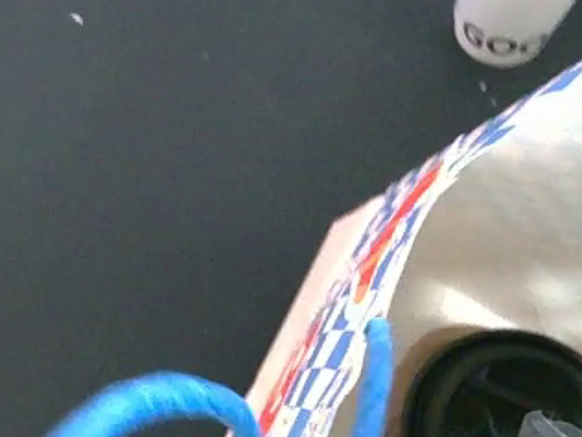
Query: Report the depth value at the point at 398,2.
Result: around 22 in
Query: Report the depth value at the point at 212,93.
Result: around 20 in
Query: Report the depth value at the point at 466,428.
Result: around 12 in
Query: Report the depth value at the point at 470,347.
Result: around 13 in
Query: Report the depth value at the point at 465,52.
Result: around 21 in
